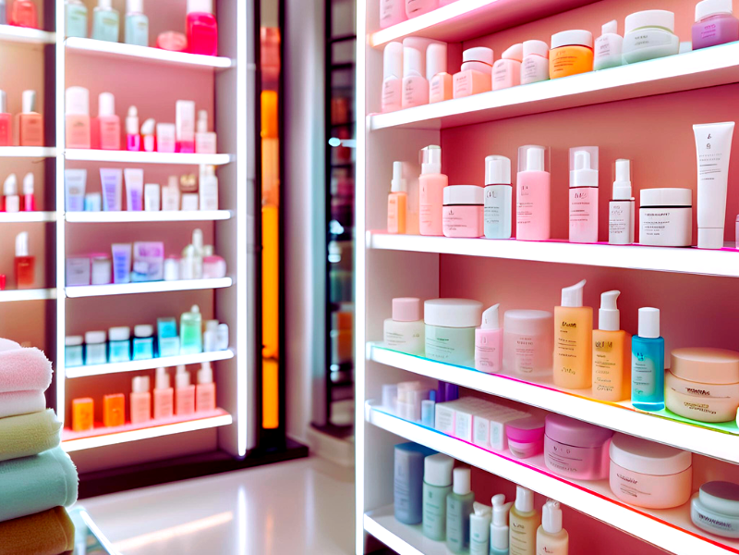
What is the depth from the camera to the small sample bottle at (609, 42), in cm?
116.8
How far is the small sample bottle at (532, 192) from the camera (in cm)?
131.2
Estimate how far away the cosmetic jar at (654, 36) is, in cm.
109.9
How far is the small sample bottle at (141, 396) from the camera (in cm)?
236.7
